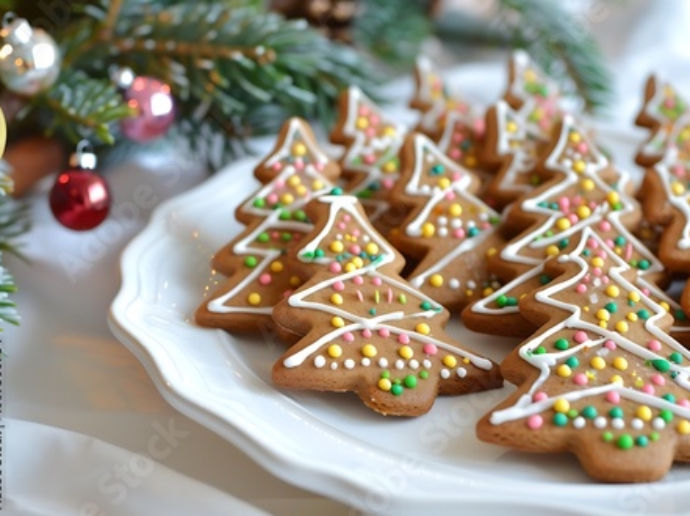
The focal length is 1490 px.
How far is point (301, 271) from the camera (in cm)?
54.2
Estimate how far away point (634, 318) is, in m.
0.514
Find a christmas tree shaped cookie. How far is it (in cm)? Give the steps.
Pixel: (567, 219)
Edge pixels: (501, 332), (620, 172)
Size in pixels = sqrt((620 - 501)^2 + (332 - 172)^2) = 199 px
Physical size ≈ 7.6 cm
Distance = focal length * physical size / size in pixels = 1490 * 7.6 / 199 = 56.9 cm
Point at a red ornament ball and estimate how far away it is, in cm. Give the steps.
Pixel: (149, 110)
Edge pixels: (144, 141), (152, 78)
Size in pixels = sqrt((152 - 144)^2 + (141 - 78)^2) = 64 px
Physical size ≈ 2.6 cm
Distance = focal length * physical size / size in pixels = 1490 * 2.6 / 64 = 60.5 cm
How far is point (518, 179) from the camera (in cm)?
60.4
